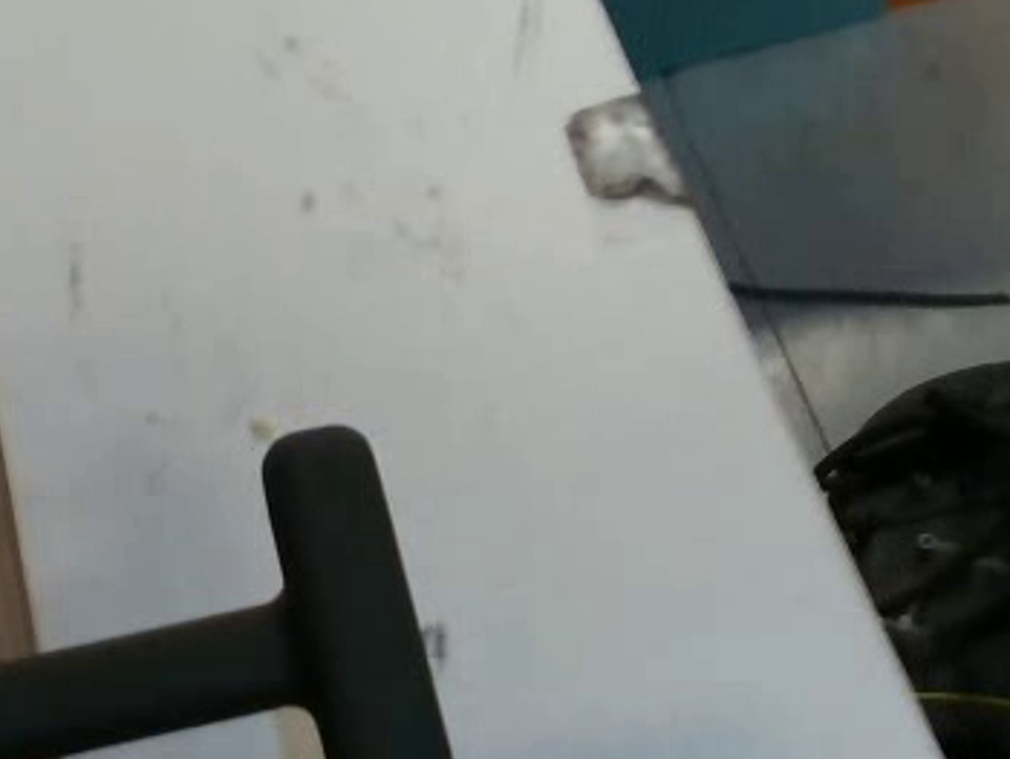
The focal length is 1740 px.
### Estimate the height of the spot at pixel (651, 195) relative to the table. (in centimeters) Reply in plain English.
It's 0.0 cm up.

